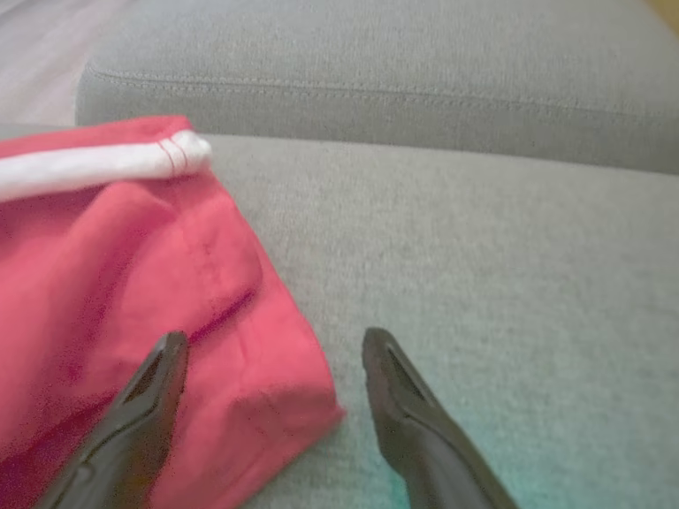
Query: What's the depth to point (247, 53)? I need it in mm.
Result: 358 millimetres
Query: What's the depth to point (363, 262)? I need it in mm.
Result: 147 millimetres
Query: What's the depth to point (231, 52)? I need it in mm.
Result: 358 millimetres
